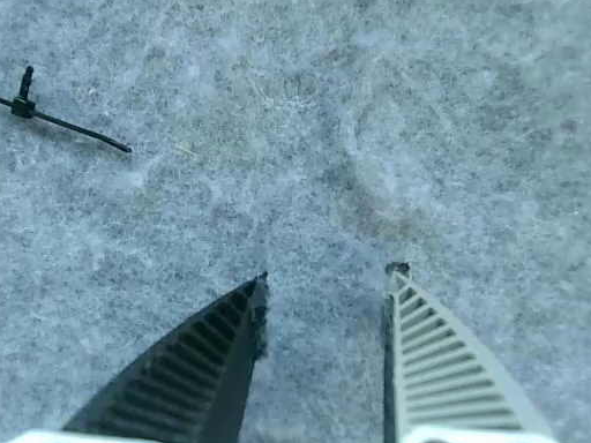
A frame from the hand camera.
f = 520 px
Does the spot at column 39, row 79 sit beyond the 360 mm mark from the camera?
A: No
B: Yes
A
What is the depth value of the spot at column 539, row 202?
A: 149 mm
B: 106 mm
A
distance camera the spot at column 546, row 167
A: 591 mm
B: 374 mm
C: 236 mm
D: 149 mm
D
